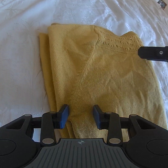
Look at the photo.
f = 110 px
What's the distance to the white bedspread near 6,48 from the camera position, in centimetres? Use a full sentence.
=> The distance from the camera to the white bedspread near 6,48 is 14.9 centimetres.
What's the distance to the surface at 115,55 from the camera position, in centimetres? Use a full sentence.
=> The distance from the camera to the surface at 115,55 is 18.4 centimetres.
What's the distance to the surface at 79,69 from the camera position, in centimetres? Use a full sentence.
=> The distance from the camera to the surface at 79,69 is 15.9 centimetres.
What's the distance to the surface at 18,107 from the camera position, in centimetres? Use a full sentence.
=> The distance from the camera to the surface at 18,107 is 13.1 centimetres.
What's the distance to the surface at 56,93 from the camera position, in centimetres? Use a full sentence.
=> The distance from the camera to the surface at 56,93 is 14.4 centimetres.
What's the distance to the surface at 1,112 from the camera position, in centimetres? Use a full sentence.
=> The distance from the camera to the surface at 1,112 is 11.8 centimetres.
